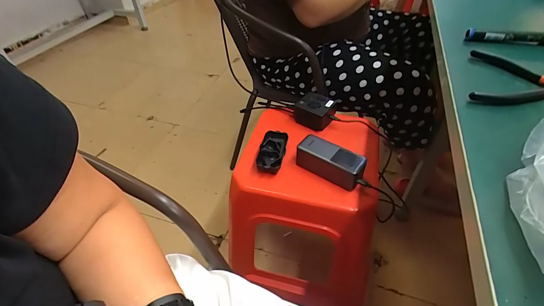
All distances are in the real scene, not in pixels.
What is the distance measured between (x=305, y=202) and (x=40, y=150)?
1.417 ft

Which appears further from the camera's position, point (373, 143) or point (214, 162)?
point (214, 162)

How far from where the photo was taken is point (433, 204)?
0.976 meters

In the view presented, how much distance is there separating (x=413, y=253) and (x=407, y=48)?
757 mm

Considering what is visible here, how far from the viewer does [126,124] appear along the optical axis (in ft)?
5.200

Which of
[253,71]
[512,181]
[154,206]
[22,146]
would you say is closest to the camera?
[22,146]

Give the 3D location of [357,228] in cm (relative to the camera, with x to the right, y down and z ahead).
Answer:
(16.9, 14.9, 58.4)

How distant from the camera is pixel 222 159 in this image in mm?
1419

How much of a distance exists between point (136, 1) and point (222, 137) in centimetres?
126.0

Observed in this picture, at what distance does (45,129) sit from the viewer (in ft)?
0.692

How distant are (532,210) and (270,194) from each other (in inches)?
16.64

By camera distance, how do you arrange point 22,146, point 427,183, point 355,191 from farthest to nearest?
1. point 427,183
2. point 355,191
3. point 22,146

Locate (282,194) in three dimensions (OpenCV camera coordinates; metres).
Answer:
(0.021, 0.081, 0.573)

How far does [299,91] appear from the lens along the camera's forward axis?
989 mm

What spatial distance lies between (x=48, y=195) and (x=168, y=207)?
18.6 centimetres

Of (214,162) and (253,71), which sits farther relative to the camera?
(214,162)

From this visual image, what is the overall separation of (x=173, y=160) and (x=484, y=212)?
140.1cm

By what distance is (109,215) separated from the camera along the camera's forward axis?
11.21 inches

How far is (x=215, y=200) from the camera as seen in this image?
1240mm

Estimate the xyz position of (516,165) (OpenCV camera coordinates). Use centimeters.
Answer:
(19.5, 1.0, 23.5)

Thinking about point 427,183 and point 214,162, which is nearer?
point 427,183

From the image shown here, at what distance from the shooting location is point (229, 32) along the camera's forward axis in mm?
934

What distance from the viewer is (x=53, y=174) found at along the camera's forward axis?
22.1 centimetres
